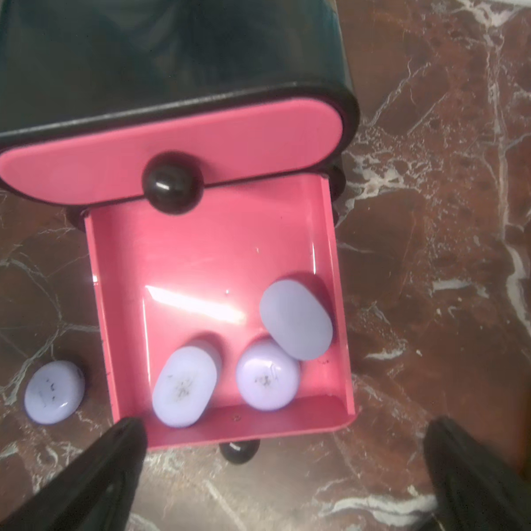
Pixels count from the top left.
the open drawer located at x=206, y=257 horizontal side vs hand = left
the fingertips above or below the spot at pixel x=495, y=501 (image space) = above
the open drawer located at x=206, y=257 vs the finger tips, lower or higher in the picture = higher
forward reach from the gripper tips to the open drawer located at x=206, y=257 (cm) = 15.0
